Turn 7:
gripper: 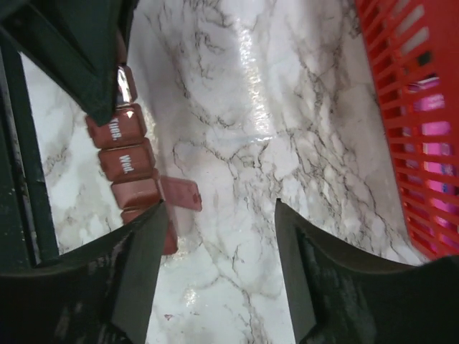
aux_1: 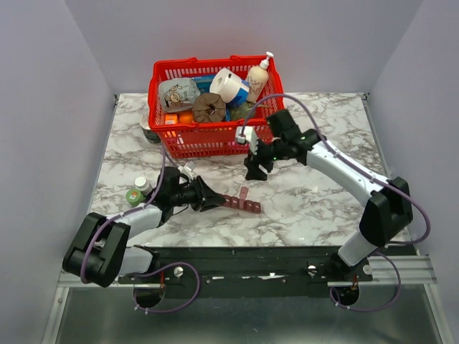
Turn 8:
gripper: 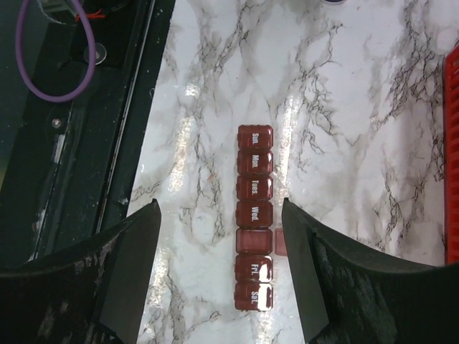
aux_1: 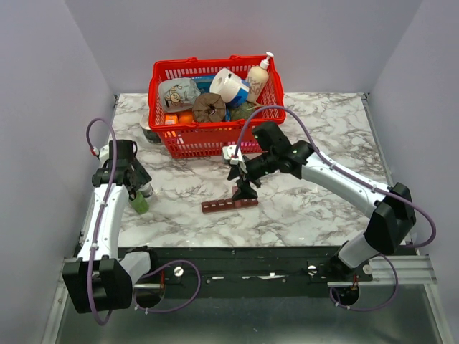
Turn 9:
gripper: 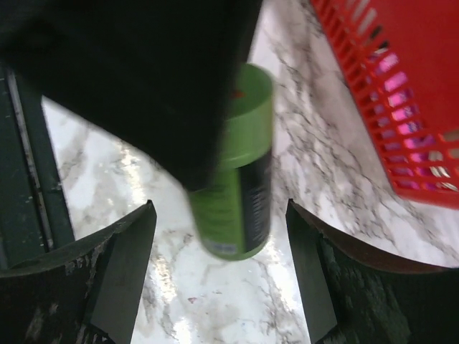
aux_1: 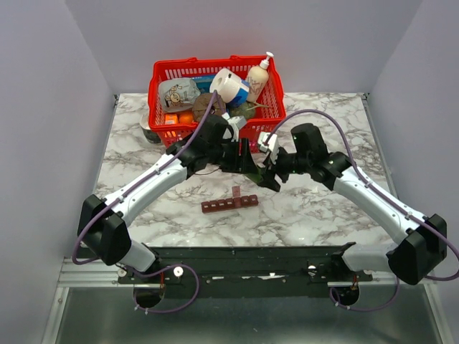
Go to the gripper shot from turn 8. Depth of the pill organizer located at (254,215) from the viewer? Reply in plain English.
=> Looking through the camera, the pill organizer located at (254,215) is about 30.2 cm away.
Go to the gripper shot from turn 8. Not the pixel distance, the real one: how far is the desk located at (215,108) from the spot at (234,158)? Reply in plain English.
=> The desk located at (215,108) and the spot at (234,158) sit about 6.8 cm from each other.
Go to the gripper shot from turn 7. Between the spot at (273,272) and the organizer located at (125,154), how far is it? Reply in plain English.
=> Going straight from the organizer located at (125,154) to the spot at (273,272) covers 19.2 cm.
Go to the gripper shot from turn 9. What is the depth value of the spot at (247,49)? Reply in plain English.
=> The spot at (247,49) is at a depth of 6.4 cm.
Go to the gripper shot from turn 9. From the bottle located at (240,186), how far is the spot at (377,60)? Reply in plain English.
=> From the bottle located at (240,186) to the spot at (377,60) it is 22.1 cm.
